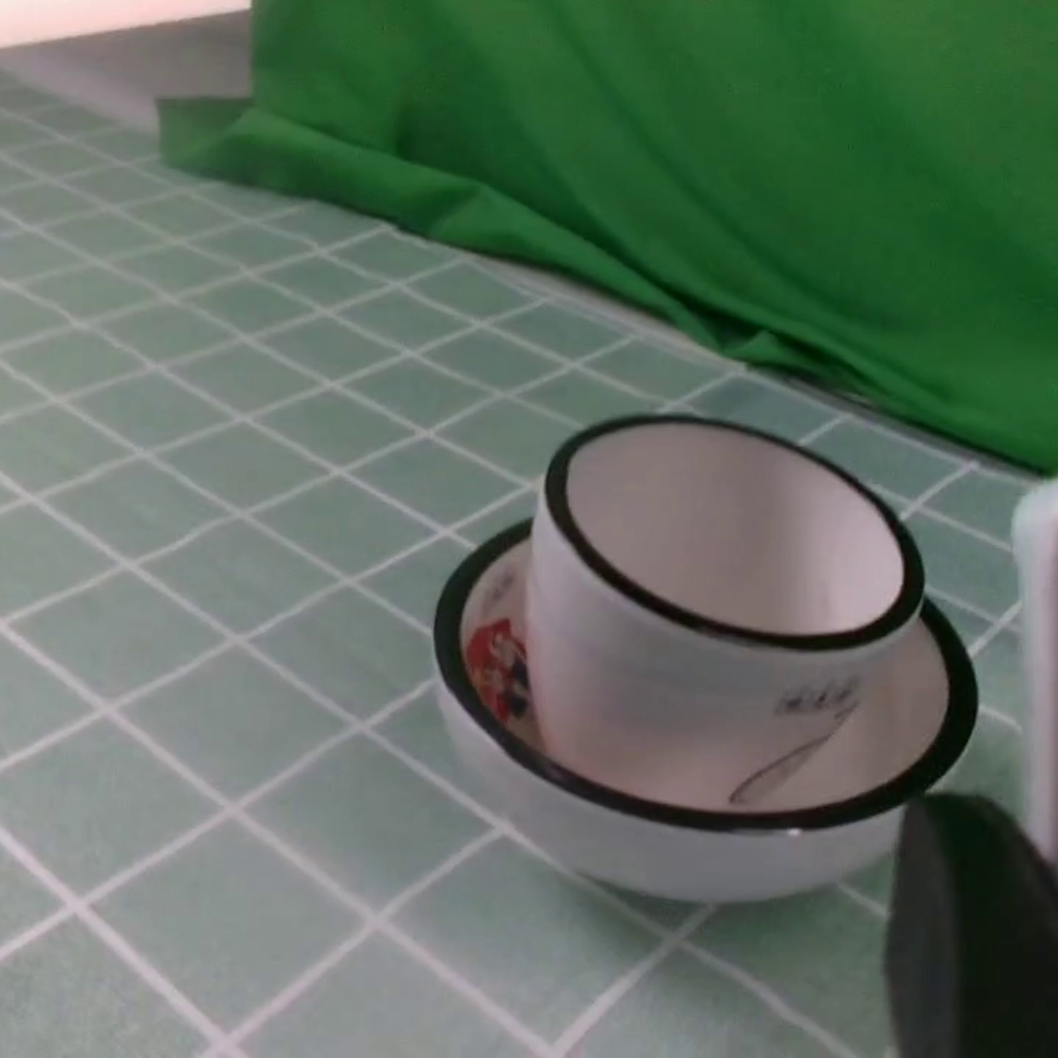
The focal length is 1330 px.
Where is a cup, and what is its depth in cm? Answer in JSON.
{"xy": [725, 570], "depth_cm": 28.5}
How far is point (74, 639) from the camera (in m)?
0.343
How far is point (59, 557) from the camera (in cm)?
37.1
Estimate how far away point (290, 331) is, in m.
0.498
